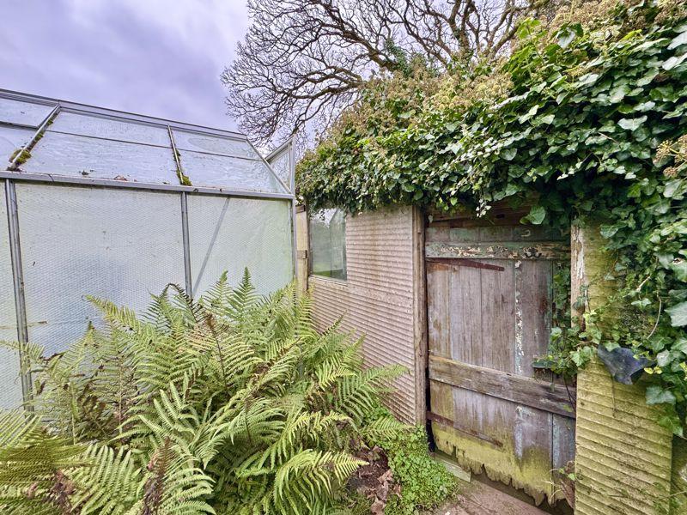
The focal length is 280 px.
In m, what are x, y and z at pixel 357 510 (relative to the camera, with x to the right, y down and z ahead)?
(0.09, 1.68, 1.87)

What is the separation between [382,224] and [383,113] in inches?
44.7

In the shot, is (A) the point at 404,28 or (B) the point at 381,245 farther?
(A) the point at 404,28

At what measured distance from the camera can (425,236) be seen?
2449 mm

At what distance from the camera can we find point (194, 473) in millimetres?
1272

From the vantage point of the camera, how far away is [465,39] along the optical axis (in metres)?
4.64

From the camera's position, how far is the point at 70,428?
1.38 meters

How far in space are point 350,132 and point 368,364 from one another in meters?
2.49

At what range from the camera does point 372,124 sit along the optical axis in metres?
2.88

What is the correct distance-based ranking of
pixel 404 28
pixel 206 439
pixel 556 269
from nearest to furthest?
pixel 206 439
pixel 556 269
pixel 404 28

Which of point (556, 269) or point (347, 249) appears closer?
point (556, 269)

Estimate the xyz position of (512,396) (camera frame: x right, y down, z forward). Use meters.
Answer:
(1.21, 1.00, 2.02)

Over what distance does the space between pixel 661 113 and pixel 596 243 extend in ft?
1.89

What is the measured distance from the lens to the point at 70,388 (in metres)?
1.40

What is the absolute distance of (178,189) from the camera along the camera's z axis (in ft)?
6.88

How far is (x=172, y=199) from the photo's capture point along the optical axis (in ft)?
6.87

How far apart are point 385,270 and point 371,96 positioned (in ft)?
6.24

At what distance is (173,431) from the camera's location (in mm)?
1237

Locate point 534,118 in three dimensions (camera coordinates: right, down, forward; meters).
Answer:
(0.95, -0.69, 1.40)

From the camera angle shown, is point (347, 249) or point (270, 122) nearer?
point (347, 249)

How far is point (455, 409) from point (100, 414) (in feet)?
7.88

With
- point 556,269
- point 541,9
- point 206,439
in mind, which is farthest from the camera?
point 541,9

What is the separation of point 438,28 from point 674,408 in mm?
6081
